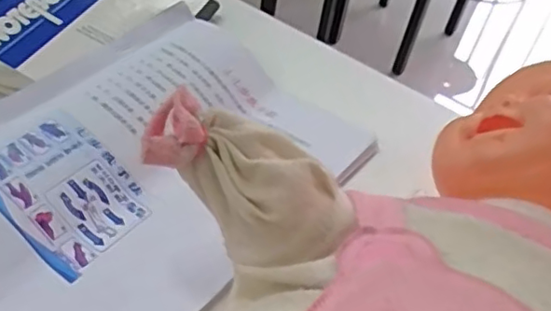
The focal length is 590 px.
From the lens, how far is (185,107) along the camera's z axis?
0.981ft

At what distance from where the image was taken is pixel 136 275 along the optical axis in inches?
13.25

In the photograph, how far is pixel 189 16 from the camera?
1.649ft

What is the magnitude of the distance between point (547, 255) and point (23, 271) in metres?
0.27

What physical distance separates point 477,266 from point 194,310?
0.488ft

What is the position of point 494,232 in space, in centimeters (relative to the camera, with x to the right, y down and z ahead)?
(10.1, 3.6, 29.0)

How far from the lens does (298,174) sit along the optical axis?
0.30m

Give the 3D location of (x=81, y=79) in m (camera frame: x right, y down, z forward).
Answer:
(-0.145, -0.057, 0.432)

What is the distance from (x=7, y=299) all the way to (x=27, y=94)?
0.16 metres

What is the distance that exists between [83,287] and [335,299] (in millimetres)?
150

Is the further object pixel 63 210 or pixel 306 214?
pixel 63 210

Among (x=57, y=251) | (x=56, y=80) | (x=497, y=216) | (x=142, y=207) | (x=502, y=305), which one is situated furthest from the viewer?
(x=56, y=80)

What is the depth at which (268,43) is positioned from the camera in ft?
1.90

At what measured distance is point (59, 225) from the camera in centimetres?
34.8

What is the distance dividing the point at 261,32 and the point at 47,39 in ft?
0.68

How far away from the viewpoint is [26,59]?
438 mm

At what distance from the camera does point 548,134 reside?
31.6 cm

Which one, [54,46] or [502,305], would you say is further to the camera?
[54,46]

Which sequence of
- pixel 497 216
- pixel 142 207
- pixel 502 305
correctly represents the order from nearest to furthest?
pixel 502 305, pixel 497 216, pixel 142 207

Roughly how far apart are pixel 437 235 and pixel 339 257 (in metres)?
0.05

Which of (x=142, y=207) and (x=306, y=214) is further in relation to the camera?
(x=142, y=207)

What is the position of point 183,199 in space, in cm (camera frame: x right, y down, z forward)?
(-6.1, 2.9, 38.4)

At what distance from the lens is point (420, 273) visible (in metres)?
0.27
